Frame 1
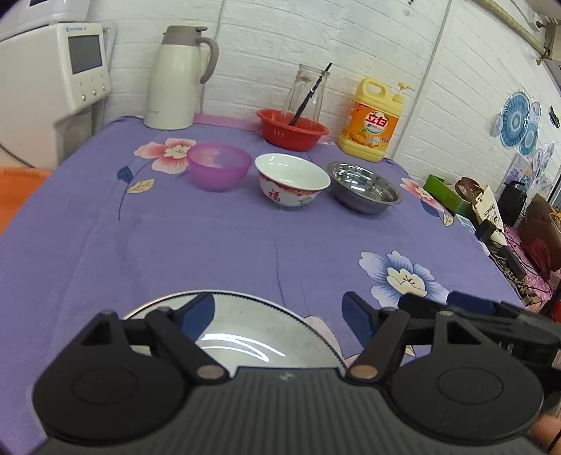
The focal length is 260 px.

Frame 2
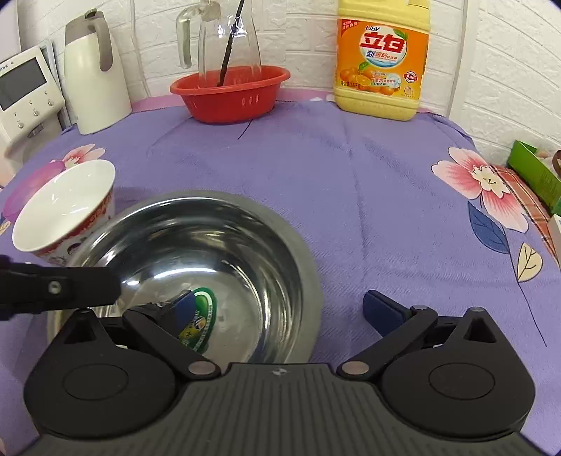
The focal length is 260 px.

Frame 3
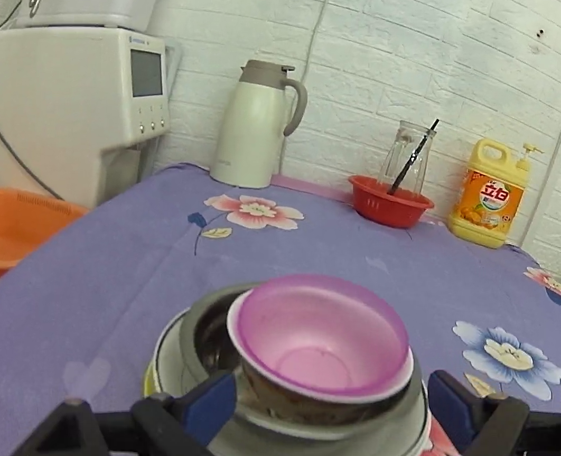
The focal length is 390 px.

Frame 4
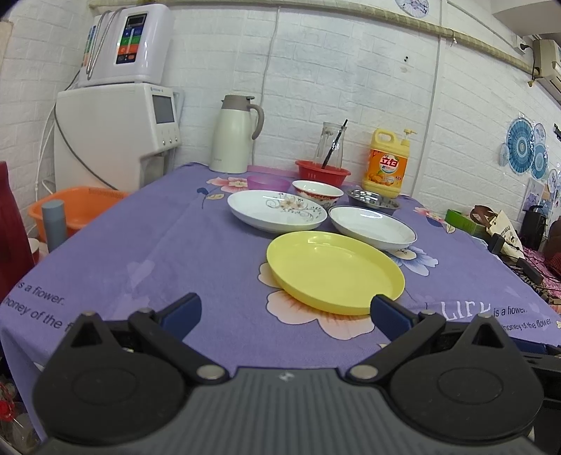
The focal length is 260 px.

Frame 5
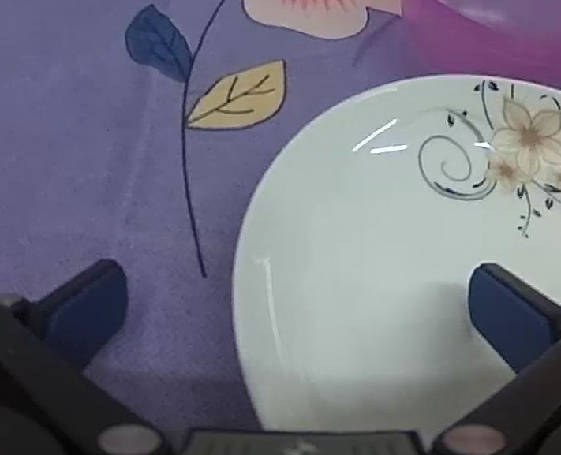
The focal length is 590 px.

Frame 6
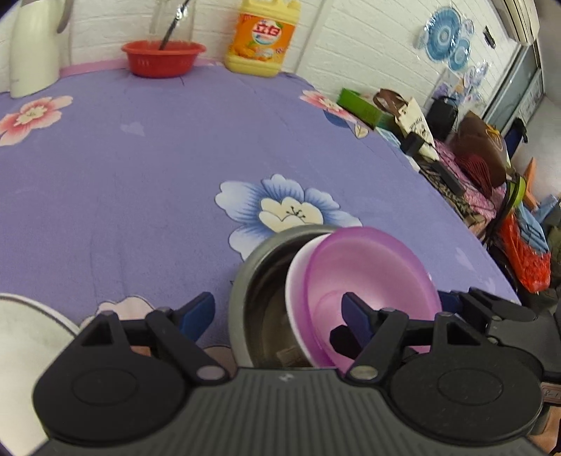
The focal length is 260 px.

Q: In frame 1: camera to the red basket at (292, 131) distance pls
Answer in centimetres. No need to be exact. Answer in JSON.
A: {"value_cm": 56}
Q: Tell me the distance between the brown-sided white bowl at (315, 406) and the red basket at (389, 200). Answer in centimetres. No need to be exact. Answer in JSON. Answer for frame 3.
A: {"value_cm": 60}
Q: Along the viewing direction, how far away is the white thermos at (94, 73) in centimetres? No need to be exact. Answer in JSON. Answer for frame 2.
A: {"value_cm": 33}
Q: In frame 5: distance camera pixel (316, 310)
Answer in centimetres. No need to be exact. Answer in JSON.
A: {"value_cm": 15}
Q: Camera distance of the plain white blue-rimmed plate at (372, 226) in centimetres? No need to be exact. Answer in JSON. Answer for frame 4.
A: {"value_cm": 52}
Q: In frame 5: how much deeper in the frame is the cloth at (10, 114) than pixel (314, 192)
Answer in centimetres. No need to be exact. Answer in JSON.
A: {"value_cm": 3}
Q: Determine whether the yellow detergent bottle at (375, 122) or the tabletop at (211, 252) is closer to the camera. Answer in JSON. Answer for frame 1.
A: {"value": "tabletop"}
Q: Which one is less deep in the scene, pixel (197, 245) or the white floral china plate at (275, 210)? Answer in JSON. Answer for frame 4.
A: {"value": "pixel (197, 245)"}
